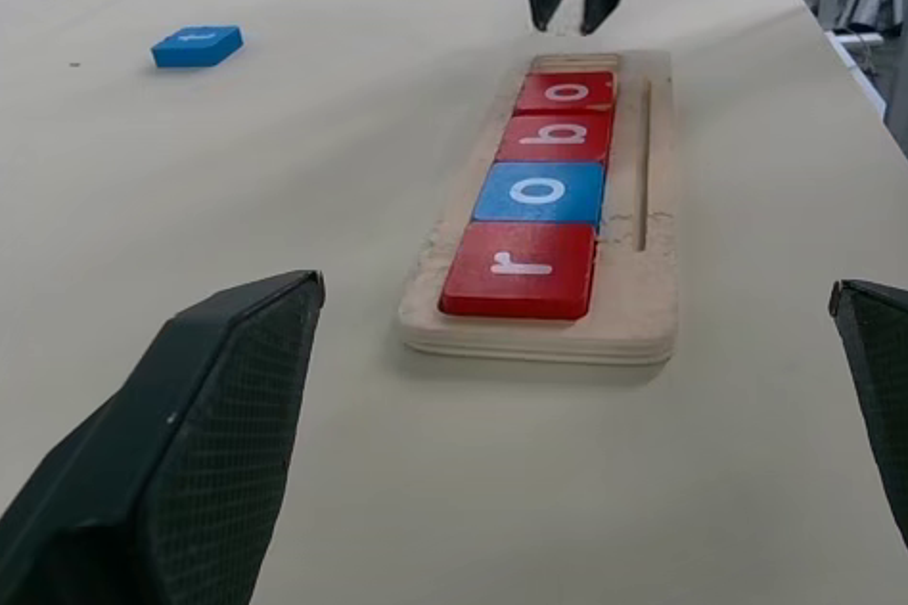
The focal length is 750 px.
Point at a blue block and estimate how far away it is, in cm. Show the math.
Position in the image: (522, 192)
Endpoints: (482, 189), (601, 195)
Apparent size = sqrt((601 - 482)^2 + (195 - 189)^2) = 119 px
Real size ≈ 3.0 cm
Distance = focal length * real size / apparent size = 750 * 3.0 / 119 = 18.9 cm
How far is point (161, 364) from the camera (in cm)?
6.8
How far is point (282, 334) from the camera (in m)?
0.09
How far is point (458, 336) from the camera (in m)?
0.15
